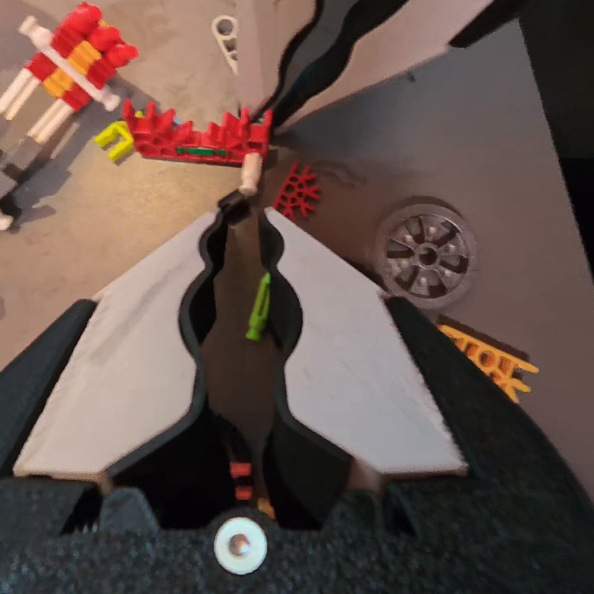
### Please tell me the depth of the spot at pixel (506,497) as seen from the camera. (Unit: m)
0.066 m

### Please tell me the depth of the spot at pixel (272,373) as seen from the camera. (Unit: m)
0.165 m

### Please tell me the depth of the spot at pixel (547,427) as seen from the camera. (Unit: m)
0.183 m

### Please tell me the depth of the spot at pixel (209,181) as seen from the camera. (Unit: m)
0.160 m

